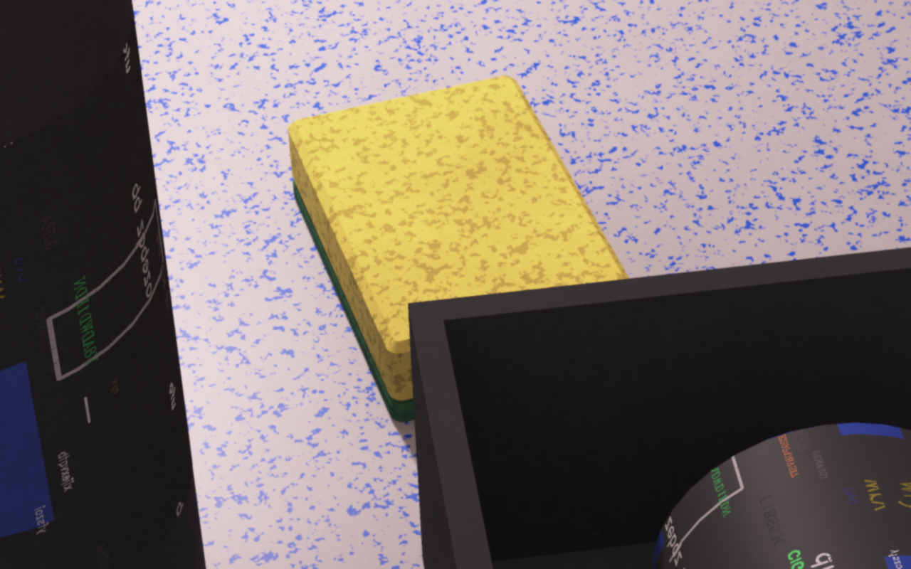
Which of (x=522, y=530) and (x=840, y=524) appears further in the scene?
(x=522, y=530)

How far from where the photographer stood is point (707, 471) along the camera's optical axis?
0.59 metres

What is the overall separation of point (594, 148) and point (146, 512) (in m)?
0.21

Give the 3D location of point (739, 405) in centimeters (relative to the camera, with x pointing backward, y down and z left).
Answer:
(-58.4, 2.6, -6.1)

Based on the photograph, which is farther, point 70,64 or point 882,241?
point 882,241

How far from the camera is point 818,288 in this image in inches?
22.26

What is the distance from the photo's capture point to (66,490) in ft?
1.73

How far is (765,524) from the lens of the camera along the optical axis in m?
0.52

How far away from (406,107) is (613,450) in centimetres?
14.4

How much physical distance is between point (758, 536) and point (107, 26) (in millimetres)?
155

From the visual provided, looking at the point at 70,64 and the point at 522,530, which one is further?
the point at 522,530

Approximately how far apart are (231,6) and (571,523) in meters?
0.24

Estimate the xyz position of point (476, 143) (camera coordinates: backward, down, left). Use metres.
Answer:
(-0.685, -0.035, -0.005)

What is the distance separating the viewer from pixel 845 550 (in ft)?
1.67

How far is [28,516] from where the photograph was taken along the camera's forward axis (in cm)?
52.7

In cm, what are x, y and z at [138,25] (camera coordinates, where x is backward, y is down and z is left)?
(-77.2, -7.3, 8.9)

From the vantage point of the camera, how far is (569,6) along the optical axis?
773 millimetres

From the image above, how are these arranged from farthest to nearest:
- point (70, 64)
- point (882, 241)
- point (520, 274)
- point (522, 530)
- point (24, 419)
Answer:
point (882, 241) > point (520, 274) > point (522, 530) > point (24, 419) > point (70, 64)

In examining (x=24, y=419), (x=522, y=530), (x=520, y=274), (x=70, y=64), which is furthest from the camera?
(x=520, y=274)

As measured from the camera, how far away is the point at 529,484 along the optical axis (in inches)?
23.26

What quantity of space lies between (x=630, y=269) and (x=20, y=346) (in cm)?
22.1

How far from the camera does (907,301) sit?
571mm

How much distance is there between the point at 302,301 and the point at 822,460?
189 millimetres
